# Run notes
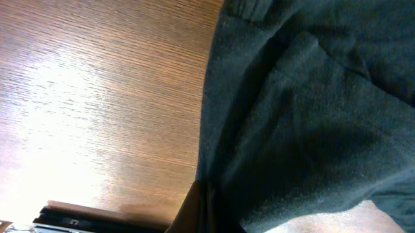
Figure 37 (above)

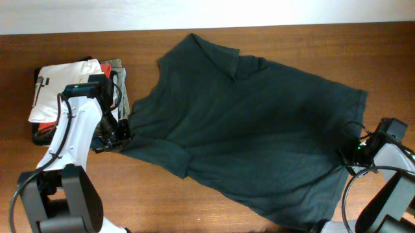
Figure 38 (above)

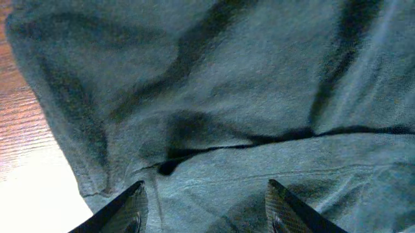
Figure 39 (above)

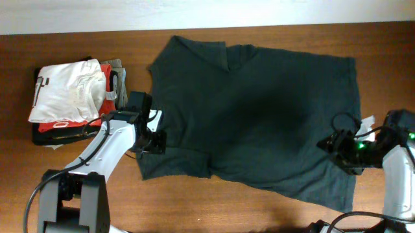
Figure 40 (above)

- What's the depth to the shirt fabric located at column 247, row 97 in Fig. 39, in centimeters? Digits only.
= 11.3
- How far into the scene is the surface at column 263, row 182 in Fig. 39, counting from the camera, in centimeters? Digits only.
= 13.3
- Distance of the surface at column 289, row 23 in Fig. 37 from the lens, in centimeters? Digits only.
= 13.5
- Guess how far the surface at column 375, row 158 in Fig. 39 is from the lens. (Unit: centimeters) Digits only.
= 13.8
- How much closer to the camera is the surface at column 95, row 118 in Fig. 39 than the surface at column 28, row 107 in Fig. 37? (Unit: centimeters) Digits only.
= 7.6
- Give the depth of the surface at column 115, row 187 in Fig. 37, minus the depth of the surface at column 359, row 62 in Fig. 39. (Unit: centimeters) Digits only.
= 13.5
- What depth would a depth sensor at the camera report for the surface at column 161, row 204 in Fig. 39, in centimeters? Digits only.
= 12.9
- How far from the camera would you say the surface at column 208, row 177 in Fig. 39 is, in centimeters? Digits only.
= 12.6
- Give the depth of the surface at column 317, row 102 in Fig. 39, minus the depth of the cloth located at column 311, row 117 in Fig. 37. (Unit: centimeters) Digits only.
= -5.0
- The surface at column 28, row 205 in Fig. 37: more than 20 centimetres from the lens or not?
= Yes.
